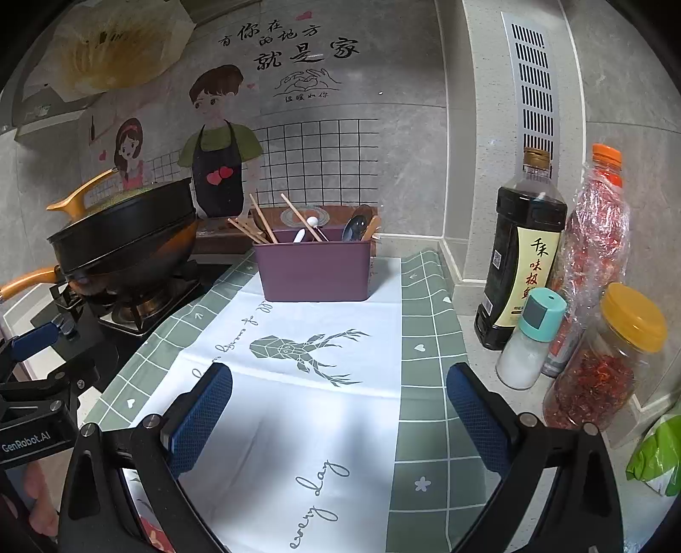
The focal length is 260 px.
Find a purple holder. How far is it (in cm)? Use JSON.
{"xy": [306, 271], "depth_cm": 41.3}
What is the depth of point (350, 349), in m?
0.339
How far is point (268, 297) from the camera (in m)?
0.440
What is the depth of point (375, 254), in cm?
58.2
